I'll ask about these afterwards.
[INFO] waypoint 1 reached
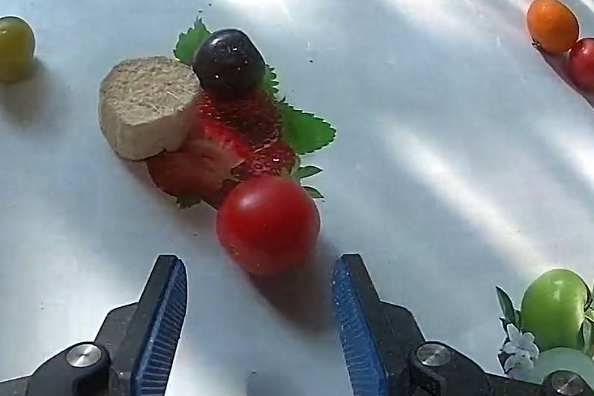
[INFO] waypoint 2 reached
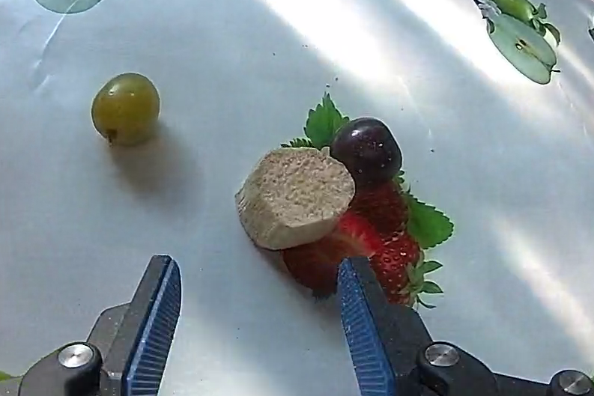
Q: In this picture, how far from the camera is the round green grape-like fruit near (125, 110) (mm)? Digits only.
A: 163
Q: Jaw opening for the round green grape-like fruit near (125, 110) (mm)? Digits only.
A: 26
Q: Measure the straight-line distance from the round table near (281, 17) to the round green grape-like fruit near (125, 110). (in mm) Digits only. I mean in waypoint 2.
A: 103
